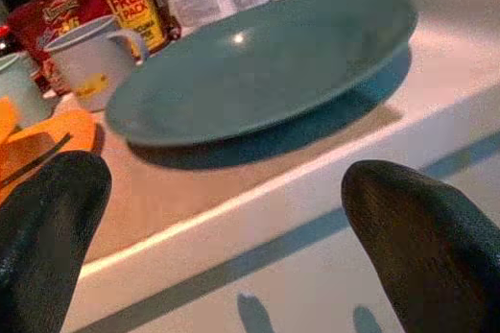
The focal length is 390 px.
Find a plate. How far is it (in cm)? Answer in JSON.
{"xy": [266, 64], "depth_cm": 33.9}
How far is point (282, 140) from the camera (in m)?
0.246
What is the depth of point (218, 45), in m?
0.389
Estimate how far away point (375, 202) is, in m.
0.087
